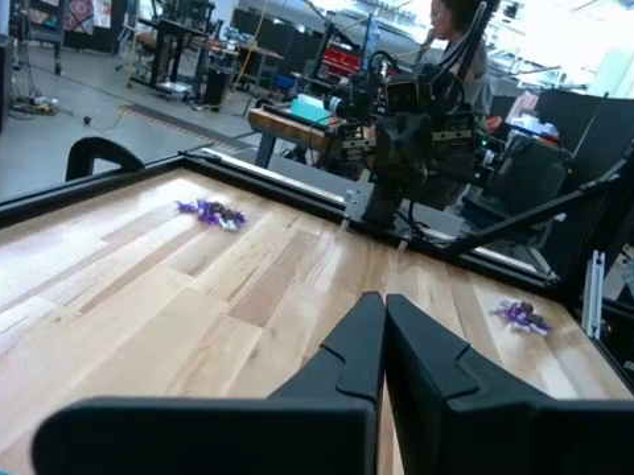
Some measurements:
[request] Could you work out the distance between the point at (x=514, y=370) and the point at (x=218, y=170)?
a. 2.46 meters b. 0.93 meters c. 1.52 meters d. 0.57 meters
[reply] d. 0.57 meters
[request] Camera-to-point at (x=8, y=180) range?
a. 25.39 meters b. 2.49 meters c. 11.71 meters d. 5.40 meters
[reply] b. 2.49 meters
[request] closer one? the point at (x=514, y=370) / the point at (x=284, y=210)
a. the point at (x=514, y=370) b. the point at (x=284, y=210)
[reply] a. the point at (x=514, y=370)
